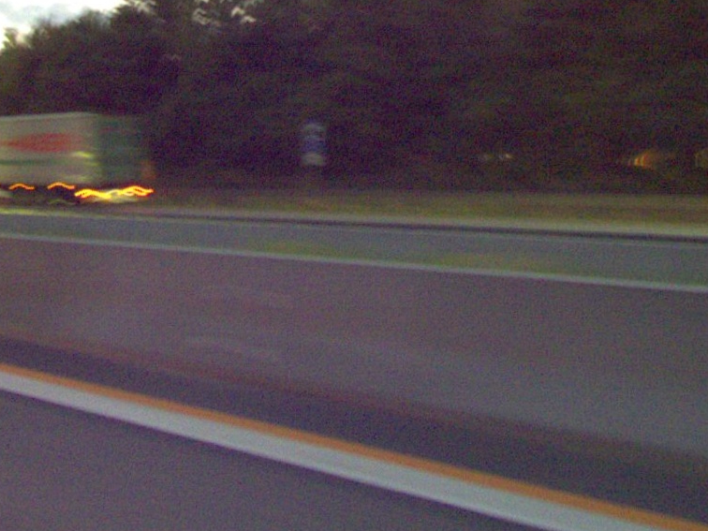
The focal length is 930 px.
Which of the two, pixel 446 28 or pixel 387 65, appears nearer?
pixel 387 65

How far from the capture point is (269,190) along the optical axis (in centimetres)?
4246

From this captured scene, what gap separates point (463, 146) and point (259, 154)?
10.4m

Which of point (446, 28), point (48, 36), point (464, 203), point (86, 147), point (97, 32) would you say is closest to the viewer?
point (464, 203)

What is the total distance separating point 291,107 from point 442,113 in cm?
779

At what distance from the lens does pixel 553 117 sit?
3597 centimetres

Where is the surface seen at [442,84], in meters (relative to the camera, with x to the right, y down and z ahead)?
(3.87, -7.82, 41.86)

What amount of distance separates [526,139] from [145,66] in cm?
2916

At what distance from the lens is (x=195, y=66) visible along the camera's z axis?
4644cm

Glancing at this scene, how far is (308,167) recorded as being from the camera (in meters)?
41.9

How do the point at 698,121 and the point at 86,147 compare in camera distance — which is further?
the point at 86,147

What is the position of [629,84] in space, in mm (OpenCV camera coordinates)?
(9860, -6422, 35014)

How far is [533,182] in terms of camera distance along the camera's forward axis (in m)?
36.0

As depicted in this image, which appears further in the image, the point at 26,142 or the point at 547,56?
the point at 26,142

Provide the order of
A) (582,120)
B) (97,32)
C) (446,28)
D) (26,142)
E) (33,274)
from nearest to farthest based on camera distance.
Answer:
(33,274) → (582,120) → (26,142) → (446,28) → (97,32)

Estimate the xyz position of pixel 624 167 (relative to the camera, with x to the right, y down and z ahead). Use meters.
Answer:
(9.59, -3.54, 35.17)

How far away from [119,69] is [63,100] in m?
3.74

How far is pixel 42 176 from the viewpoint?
127 feet

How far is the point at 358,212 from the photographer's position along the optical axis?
36.2 metres

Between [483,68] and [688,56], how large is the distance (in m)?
8.46

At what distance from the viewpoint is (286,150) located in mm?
42443

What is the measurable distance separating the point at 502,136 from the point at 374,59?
6.49m

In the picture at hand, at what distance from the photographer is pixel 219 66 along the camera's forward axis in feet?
162
